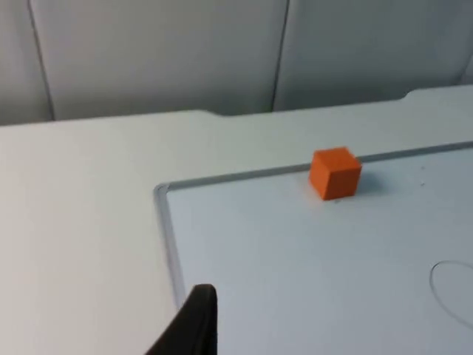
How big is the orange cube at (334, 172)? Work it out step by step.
Physical size ≈ 7.0 cm
Endpoints: (334, 148), (334, 199)
Size in pixels = 199 - 148 = 51 px
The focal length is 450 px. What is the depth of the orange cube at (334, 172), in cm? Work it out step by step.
Distance from the camera = focal length · physical size / size in pixels = 450 · 7.0 / 51 = 61.8 cm
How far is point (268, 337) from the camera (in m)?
0.471
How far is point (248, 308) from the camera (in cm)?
49.5
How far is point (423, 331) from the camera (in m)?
0.483
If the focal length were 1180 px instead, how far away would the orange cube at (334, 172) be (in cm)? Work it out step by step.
Distance from the camera = focal length · physical size / size in pixels = 1180 · 7.0 / 51 = 162.0 cm
